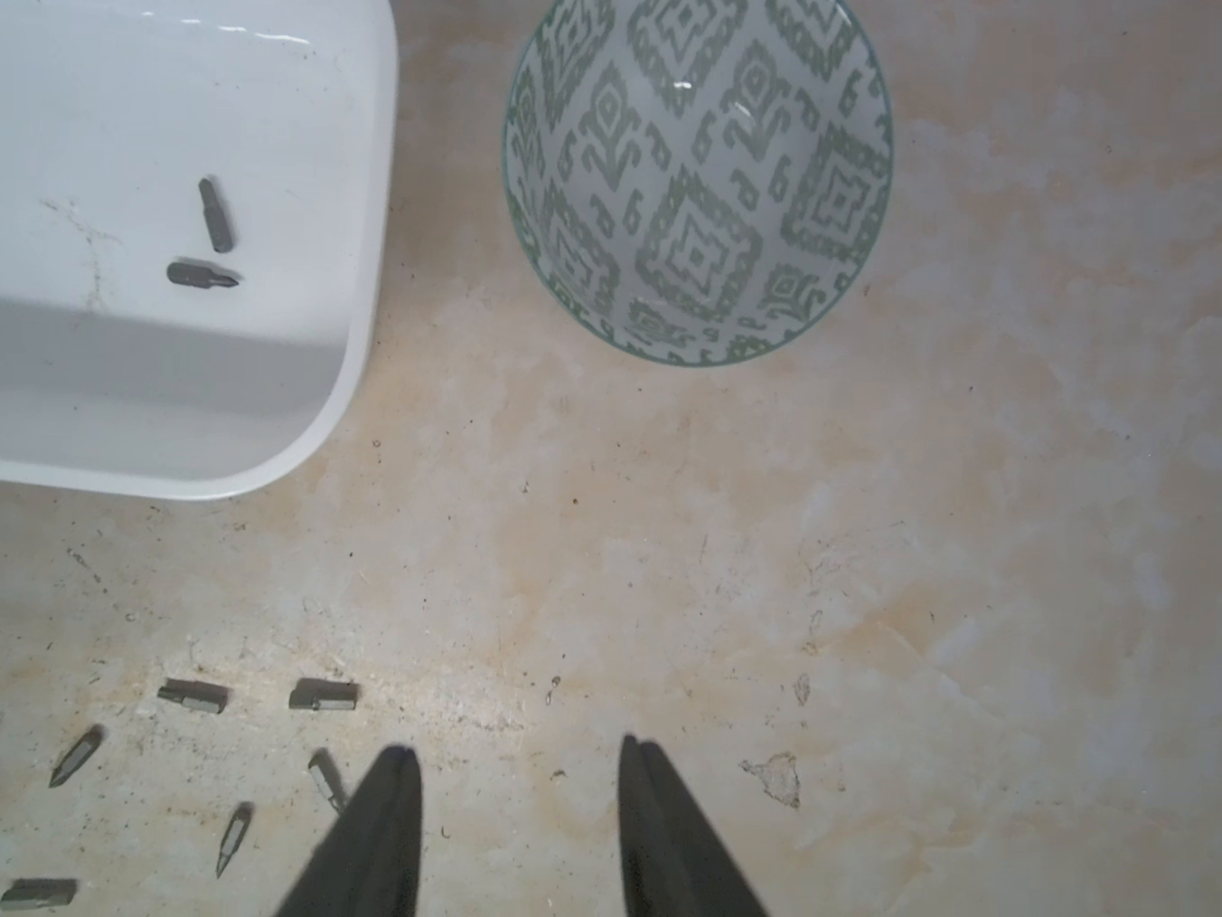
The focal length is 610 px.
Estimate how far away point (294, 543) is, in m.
0.237
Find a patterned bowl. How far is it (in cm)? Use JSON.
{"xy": [700, 138], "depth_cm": 22.5}
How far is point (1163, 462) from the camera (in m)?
0.255
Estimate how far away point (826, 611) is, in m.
0.250
